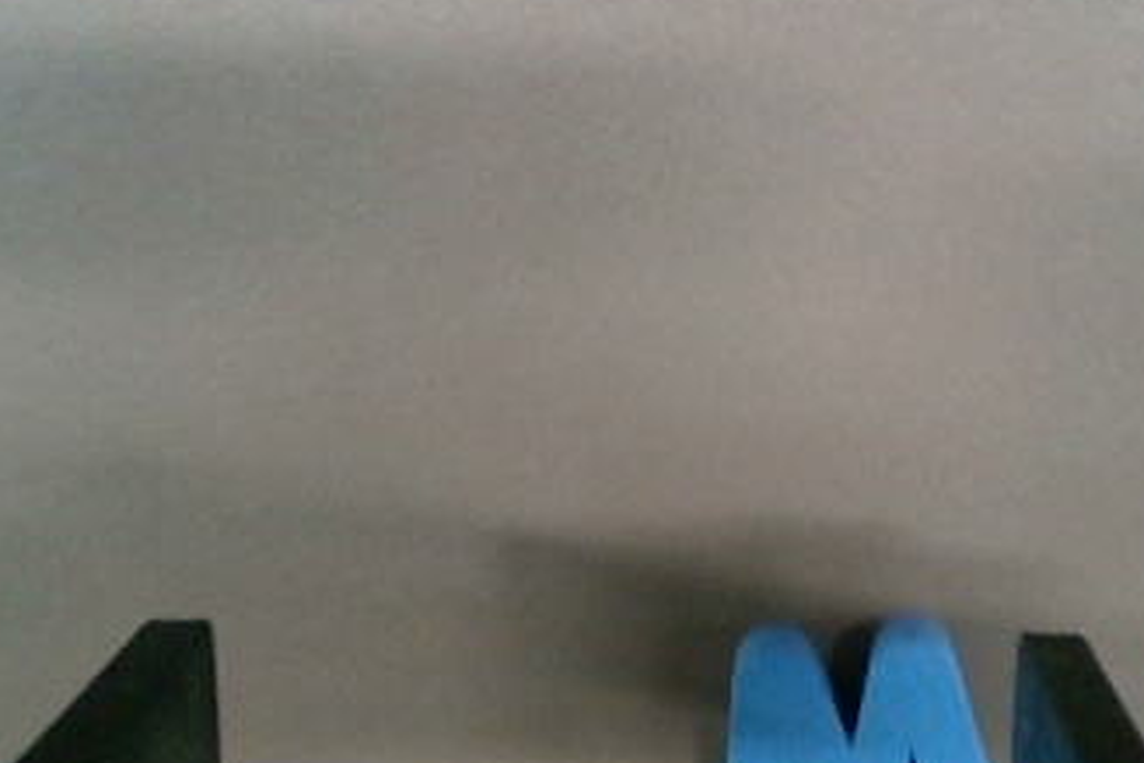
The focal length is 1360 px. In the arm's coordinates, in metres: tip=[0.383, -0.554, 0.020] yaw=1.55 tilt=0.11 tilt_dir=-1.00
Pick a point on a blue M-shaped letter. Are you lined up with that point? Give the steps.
Blue M-shaped letter: pixel (865, 736)
Going straight down, the gripper lands at: (650, 592)
Gap right in the picture ~ 0.030 m
Gap up in the picture ~ -0.017 m
Picture right, in the arm's axes = (cos(yaw), sin(yaw)) = (cos(1.55), sin(1.55)) = (0.021, 1.000)
Picture up, in the arm's axes = (-sin(yaw), cos(yaw)) = (-1.000, 0.021)
Move = gap right * picture right + gap up * picture up = 0.030 * (0.021, 1.000) + (-0.017) * (-1.000, 0.021) = (0.018, 0.030) m
New position = tip + move = (0.383, -0.554) + (0.018, 0.030) = (0.401, -0.524) m
Length of the move = sqrt(0.018**2 + 0.030**2) = 0.035 m
Lined up (within 0.02 m)? 0.035 >= 0.02, so no
